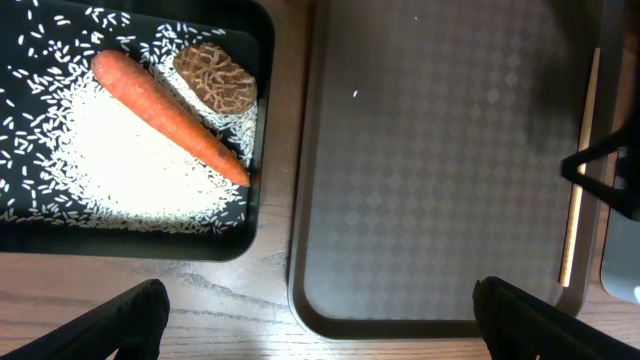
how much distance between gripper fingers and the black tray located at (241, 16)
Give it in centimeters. 22.8 cm
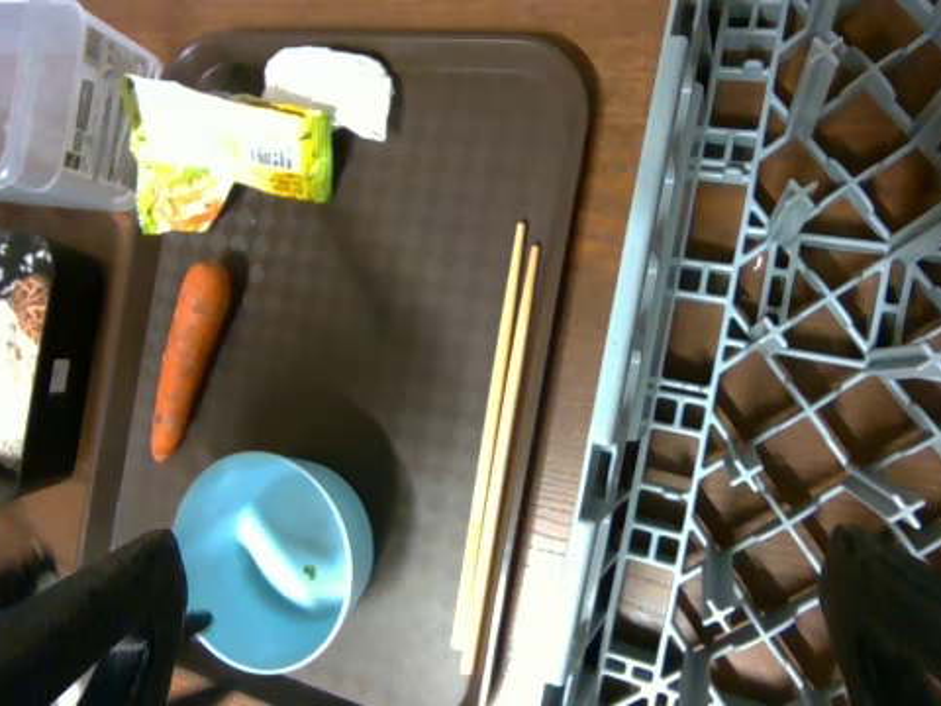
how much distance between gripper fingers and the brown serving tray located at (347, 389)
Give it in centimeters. 30.7 cm
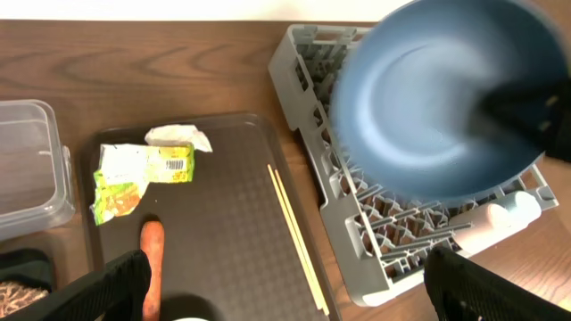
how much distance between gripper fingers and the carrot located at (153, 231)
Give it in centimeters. 33.6 cm
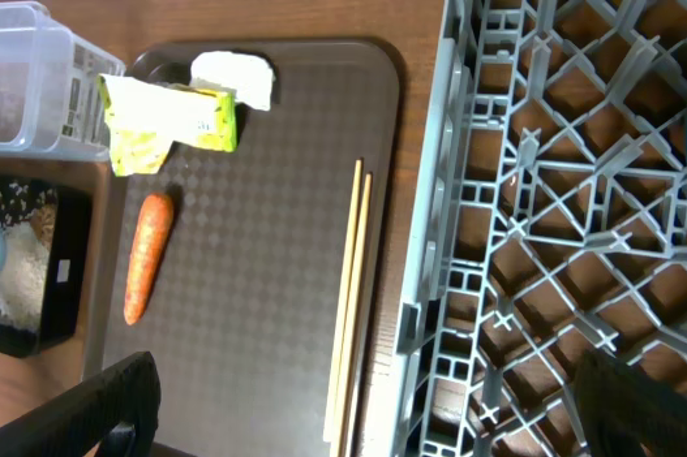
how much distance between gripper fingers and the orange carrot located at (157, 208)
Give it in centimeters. 36.9 cm
